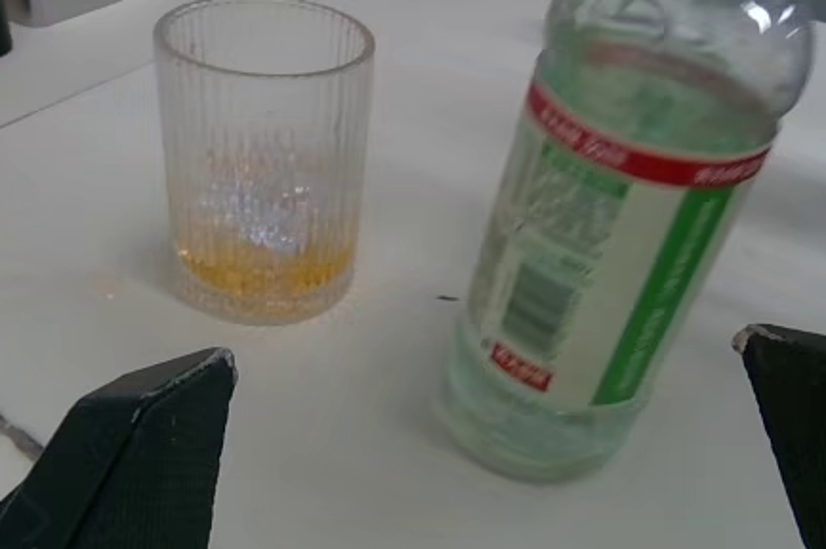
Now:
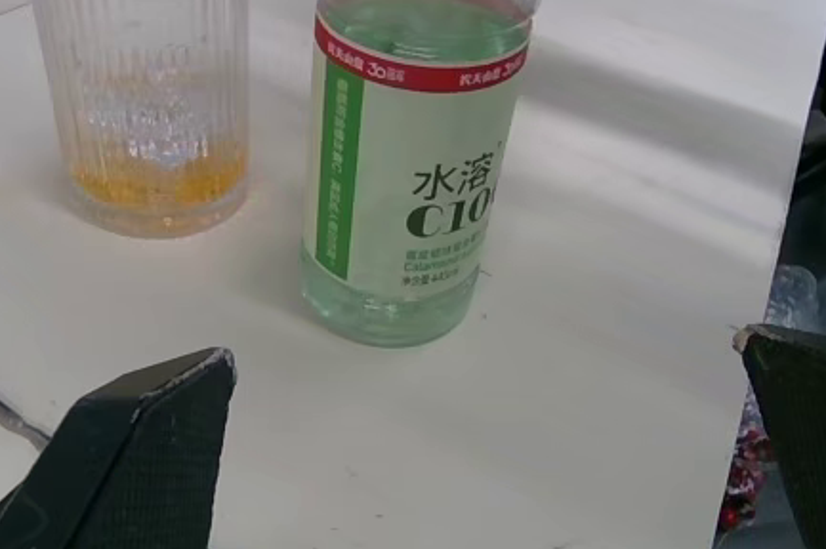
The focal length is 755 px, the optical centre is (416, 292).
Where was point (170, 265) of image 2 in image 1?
[284, 354]
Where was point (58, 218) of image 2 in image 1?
[163, 305]
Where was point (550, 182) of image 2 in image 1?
hidden
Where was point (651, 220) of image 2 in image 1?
[758, 291]
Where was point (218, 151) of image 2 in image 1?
[329, 238]
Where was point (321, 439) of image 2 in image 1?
[471, 544]
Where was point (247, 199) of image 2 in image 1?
[350, 279]
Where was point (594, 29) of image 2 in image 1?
hidden
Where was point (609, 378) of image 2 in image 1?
[752, 466]
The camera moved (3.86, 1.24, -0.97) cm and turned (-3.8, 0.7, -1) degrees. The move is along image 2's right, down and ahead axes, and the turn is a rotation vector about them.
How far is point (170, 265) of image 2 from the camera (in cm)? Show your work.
Match in image 1: (284, 354)
Lens distortion: small
With the camera's turn undone = (284, 354) rotated by (3.8, -0.7, 1) degrees = (274, 301)
Parallax in x = 274 − 170 = 104 px
Pixels from centre = 274 − 416 = -142 px
Depth = (focal length × move right − pixels from centre × move ahead) / parallax = (755 × 3.86 − (-142) × (-0.97)) / 104 = (2914.3 − 137.74) / 104 = 2776.56 / 104 = 26.7 cm
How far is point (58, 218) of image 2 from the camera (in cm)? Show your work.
Match in image 1: (163, 305)
Lens distortion: small
With the camera's turn undone = (163, 305) rotated by (3.8, -0.7, 1) degrees = (153, 250)
Parallax in x = 153 − 58 = 95 px
Pixels from centre = 153 − 416 = -263 px
Depth = (focal length × move right − pixels from centre × move ahead) / parallax = (755 × 3.86 − (-263) × (-0.97)) / 95 = (2914.3 − 255.11) / 95 = 2659.19 / 95 = 28.0 cm
